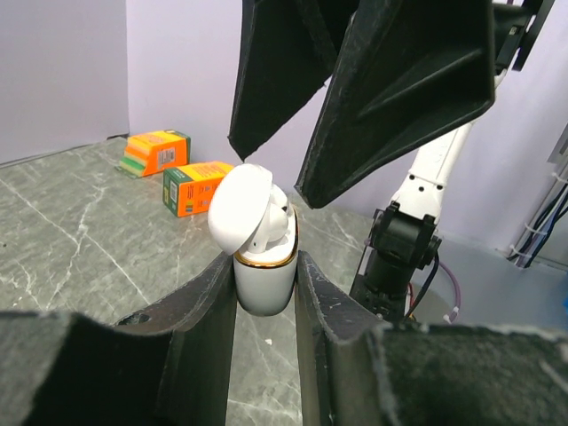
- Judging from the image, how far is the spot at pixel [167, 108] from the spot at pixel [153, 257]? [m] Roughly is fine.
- 0.52 metres
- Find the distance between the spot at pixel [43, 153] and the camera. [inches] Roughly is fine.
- 30 inches
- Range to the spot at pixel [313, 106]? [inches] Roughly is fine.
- 30 inches
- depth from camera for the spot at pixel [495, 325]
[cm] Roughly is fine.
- 52 centimetres
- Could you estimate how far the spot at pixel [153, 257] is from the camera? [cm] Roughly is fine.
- 53 centimetres
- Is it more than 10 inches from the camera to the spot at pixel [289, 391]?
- Yes
